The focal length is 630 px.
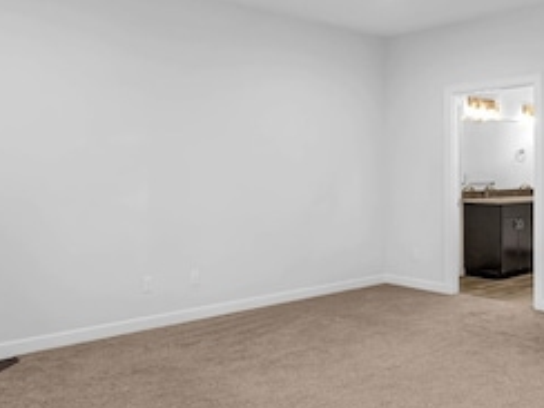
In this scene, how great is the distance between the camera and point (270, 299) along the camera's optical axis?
5951 millimetres

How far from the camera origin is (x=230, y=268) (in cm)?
572

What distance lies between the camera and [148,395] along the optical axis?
12.2ft

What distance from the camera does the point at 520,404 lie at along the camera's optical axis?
10.5 feet

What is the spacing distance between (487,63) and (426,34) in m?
0.88

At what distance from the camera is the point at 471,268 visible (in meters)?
7.27

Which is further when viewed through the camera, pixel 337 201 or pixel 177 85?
pixel 337 201

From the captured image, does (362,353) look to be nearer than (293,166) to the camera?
Yes

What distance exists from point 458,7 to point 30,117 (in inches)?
142

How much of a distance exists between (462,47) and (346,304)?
274 cm

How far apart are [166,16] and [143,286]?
7.13 feet

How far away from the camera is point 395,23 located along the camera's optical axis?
241 inches

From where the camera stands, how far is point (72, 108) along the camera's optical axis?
487 cm

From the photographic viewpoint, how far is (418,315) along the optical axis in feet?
17.5

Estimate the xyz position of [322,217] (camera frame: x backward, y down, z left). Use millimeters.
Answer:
(-6339, 131, -541)

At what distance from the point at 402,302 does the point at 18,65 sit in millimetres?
3716

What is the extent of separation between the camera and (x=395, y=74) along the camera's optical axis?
6708mm

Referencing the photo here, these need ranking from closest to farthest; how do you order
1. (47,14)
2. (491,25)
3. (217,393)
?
(217,393) → (47,14) → (491,25)

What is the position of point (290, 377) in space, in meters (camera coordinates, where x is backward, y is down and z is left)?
(-3.88, 1.05, -0.14)

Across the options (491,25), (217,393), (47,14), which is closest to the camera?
(217,393)

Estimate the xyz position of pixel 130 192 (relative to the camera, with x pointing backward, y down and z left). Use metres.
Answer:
(-5.16, -0.09, 1.05)

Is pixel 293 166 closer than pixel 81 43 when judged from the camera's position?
No

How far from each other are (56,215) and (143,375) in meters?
1.44
